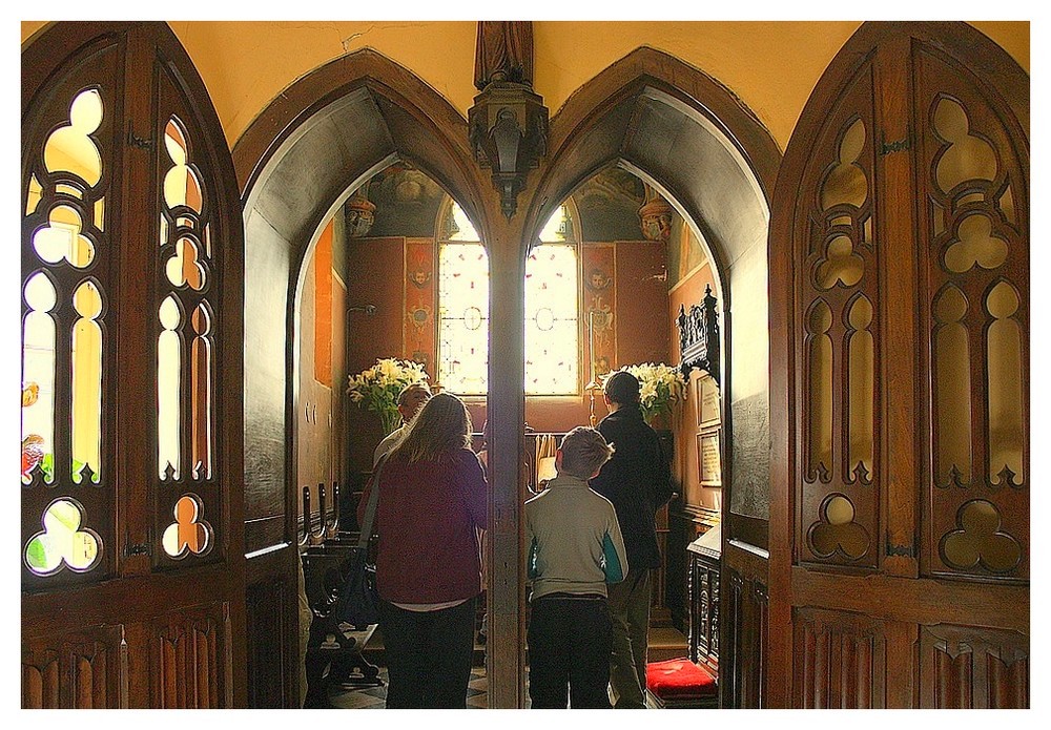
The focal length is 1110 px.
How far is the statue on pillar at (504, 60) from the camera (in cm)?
378.1
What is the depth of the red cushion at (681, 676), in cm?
537.1
